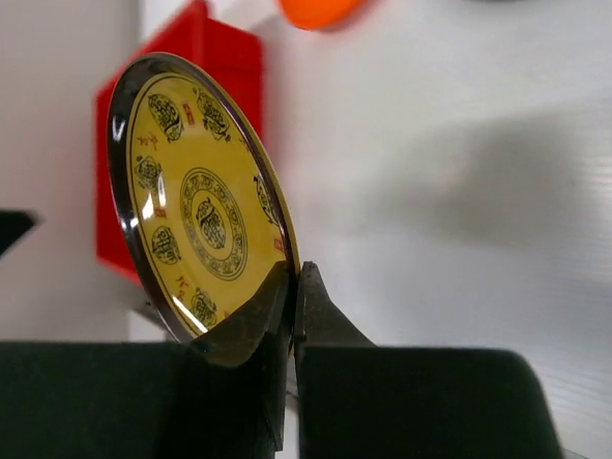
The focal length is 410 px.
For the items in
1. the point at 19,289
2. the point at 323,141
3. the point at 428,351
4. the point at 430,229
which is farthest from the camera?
the point at 19,289

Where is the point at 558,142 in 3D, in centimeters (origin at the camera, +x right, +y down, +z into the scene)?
(12.5, -4.3, 19.7)

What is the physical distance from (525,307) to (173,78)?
0.21 meters

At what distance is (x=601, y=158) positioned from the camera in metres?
0.18

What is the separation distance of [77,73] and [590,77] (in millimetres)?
803

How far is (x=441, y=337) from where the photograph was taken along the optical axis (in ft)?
0.84

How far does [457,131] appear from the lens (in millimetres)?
240

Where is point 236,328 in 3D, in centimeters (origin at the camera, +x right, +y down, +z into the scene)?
(-1.5, 2.1, 8.6)

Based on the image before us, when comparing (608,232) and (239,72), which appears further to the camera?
(239,72)

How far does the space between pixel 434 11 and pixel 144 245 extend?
225 mm

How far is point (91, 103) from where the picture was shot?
0.75 meters

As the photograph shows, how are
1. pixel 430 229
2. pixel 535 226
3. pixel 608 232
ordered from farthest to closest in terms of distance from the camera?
pixel 430 229
pixel 535 226
pixel 608 232

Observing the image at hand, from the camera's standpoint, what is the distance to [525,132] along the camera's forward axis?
209 millimetres

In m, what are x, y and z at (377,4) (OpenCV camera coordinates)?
(0.051, -0.160, 0.282)

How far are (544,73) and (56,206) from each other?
765 millimetres

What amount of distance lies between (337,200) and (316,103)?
0.09 metres

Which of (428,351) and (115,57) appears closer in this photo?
(428,351)

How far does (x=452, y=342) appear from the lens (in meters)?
0.25

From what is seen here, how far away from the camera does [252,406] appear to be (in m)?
0.05

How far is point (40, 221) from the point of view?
705 mm

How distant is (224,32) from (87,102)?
19.30 inches

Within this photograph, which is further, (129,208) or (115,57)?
(115,57)

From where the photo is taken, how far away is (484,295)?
0.23m
